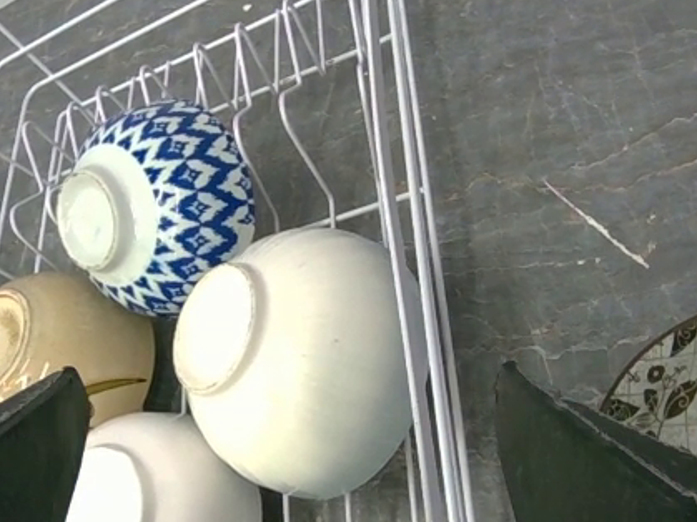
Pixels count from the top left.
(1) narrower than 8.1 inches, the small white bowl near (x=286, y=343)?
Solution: yes
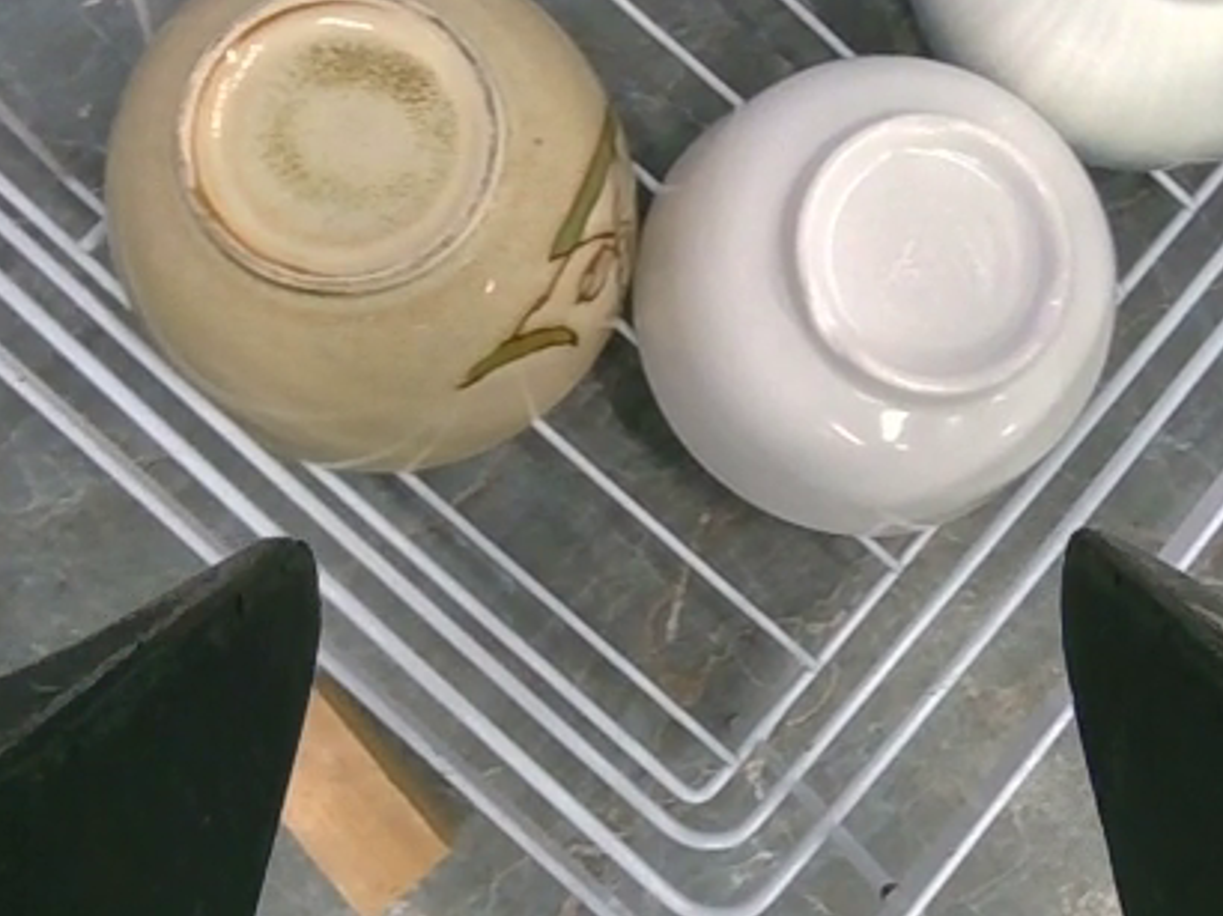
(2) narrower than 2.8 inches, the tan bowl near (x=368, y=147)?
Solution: no
